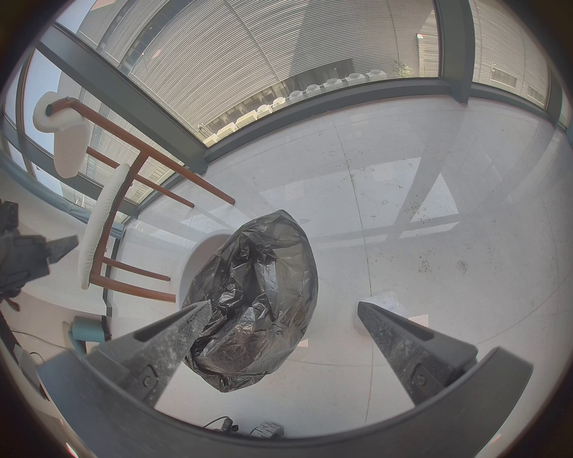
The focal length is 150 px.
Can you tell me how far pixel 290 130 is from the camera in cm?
64.5

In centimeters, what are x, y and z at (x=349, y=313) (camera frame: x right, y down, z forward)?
(15.7, 19.8, 32.3)

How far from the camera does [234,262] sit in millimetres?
191

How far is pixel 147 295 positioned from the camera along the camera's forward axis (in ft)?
1.09

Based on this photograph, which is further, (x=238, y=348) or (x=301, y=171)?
(x=301, y=171)

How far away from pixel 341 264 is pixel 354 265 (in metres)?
0.03

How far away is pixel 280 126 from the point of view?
0.67 meters

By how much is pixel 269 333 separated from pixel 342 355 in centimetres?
28.0

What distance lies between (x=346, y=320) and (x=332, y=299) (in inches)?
2.46

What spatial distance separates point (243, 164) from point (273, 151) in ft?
0.54

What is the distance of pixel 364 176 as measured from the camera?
0.42m

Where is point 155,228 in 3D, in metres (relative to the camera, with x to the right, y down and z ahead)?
(-1.010, -0.009, 1.006)

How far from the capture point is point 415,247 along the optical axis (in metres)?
0.30

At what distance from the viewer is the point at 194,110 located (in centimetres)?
62.8

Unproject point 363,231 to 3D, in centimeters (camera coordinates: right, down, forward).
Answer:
(20.4, 0.5, 37.2)

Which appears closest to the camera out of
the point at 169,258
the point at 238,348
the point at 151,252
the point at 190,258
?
the point at 238,348

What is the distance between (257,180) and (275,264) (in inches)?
20.19

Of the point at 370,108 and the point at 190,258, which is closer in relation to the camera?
the point at 190,258

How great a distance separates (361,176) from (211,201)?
66.4 centimetres

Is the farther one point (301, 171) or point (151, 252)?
point (151, 252)

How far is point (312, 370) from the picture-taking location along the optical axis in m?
0.30

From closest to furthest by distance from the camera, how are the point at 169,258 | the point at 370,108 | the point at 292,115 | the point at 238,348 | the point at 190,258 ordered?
the point at 238,348 → the point at 190,258 → the point at 370,108 → the point at 292,115 → the point at 169,258

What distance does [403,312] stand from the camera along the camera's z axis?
0.27m
